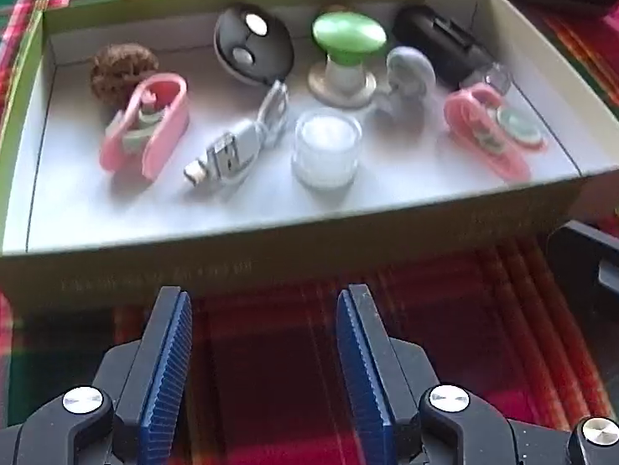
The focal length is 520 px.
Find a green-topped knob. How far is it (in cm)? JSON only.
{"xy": [347, 55], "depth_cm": 21.4}
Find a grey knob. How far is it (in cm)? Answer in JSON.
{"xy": [408, 76], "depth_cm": 22.2}
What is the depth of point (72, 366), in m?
0.15
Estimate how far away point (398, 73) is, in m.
0.23
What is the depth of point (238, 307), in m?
0.16
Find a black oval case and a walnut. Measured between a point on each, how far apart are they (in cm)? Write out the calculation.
Black oval case: pixel (252, 44), depth ≈ 23.2 cm
Walnut: pixel (125, 67), depth ≈ 21.1 cm
Offset in the image plane ≈ 5.5 cm
Depth offset = 23.2 − 21.1 = 2.1 cm
Straight-line distance = √(offset in the image plane² + depth offset²) = √(5.5² + 2.1²) = 5.9 cm
